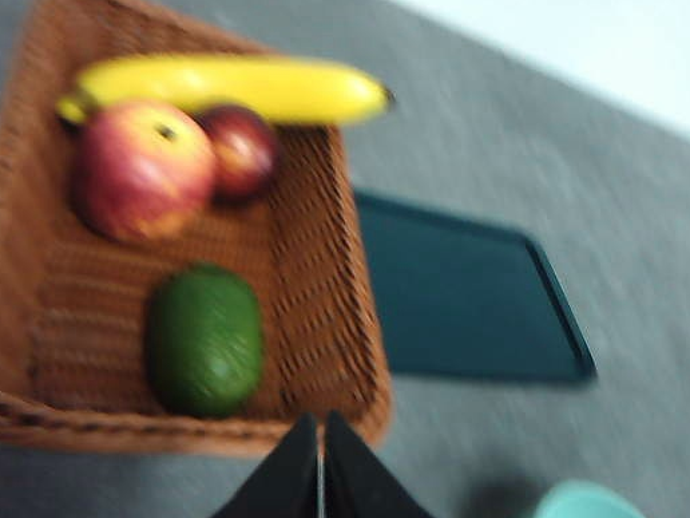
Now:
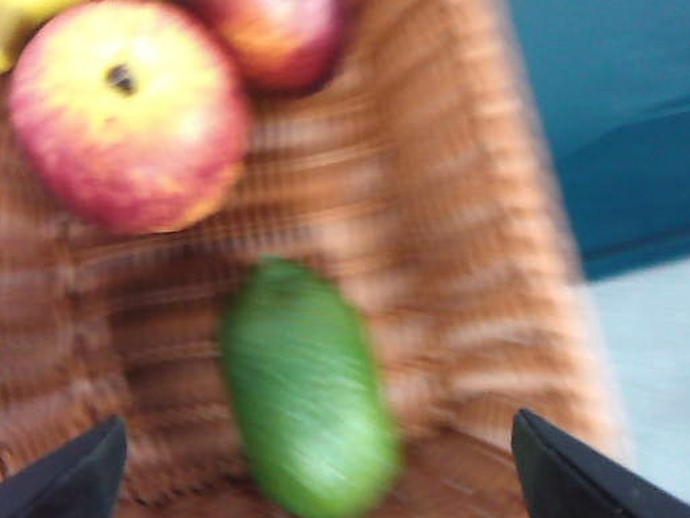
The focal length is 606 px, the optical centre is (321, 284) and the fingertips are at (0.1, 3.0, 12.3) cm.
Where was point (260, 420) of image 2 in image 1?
[176, 345]
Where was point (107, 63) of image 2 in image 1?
[160, 123]
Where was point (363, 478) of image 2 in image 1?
[239, 384]
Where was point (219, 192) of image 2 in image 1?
[185, 217]
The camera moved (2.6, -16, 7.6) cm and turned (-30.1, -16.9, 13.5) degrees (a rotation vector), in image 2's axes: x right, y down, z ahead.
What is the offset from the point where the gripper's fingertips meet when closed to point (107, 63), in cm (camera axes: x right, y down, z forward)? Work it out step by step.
Same point in image 1: (160, 123)
Lens distortion: small
With the camera's turn undone = (160, 123) rotated by (30.1, 16.9, -13.5) degrees = (236, -257)
Disparity in y = -257 - 63 = -320 px
Pixels from centre = -257 - 284 = -541 px
Depth = (focal length · move down - pixels from centre · move ahead) / disparity = (606 · (-16) - (-541) · 7.6) / (-320) = (-9696 - (-4111.6)) / (-320) = -5584.4 / (-320) = 17.5 cm
Right of the camera = (x - centre x) · depth / focal length = (107 - 321) · 17.5 / 606 = -6.2 cm
Down from the camera = (y - centre y) · depth / focal length = (63 - 284) · 17.5 / 606 = -6.4 cm
From the fingertips = (right, down, depth) - fingertips = (-6.2, -6.4, 17.5) - (0.1, 3.0, 12.3) = (-6.3, -9.4, 5.2) cm
Between the fingers? no
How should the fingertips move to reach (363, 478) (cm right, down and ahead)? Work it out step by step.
Same point in image 1: (239, 384)
Lens distortion: small
With the camera's turn undone = (239, 384) rotated by (30.1, 16.9, -13.5) degrees = (409, 50)
Disparity in y = 50 - 478 = -428 px
Pixels from centre = 50 - 284 = -234 px
Depth = (focal length · move down - pixels from centre · move ahead) / disparity = (606 · (-16) - (-234) · 7.6) / (-428) = (-9696 - (-1778.4)) / (-428) = -7917.6 / (-428) = 18.5 cm
Right of the camera = (x - centre x) · depth / focal length = (363 - 321) · 18.5 / 606 = 1.3 cm
Down from the camera = (y - centre y) · depth / focal length = (478 - 284) · 18.5 / 606 = 5.9 cm
From the fingertips = (right, down, depth) - fingertips = (1.3, 5.9, 18.5) - (0.1, 3.0, 12.3) = (1.2, 2.9, 6.2) cm
Between the fingers? no
